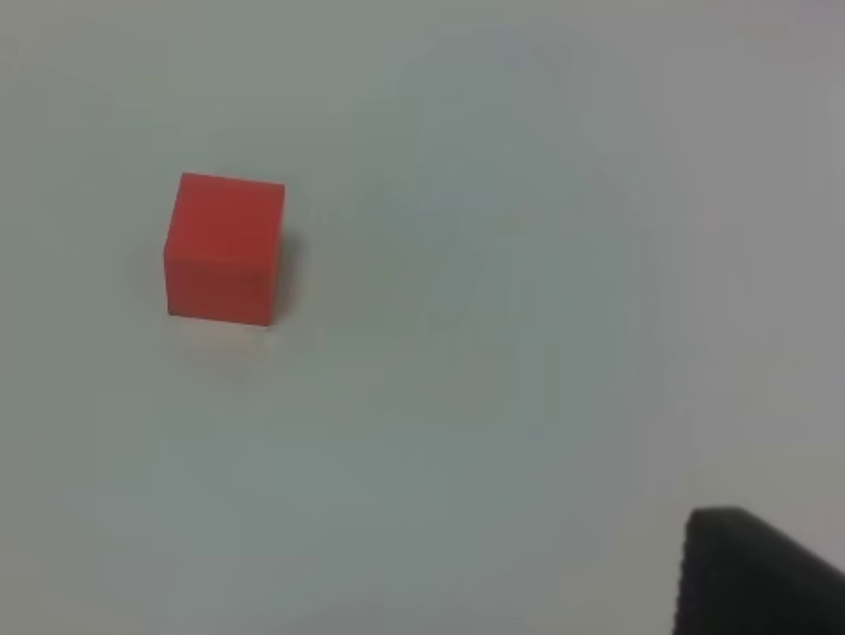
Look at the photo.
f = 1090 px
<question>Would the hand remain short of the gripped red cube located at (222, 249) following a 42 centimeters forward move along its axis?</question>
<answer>no</answer>
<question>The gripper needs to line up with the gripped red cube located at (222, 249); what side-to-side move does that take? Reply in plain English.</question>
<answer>Compared with the fingertips, the gripped red cube located at (222, 249) sits off to the side by 12 millimeters to the left.</answer>
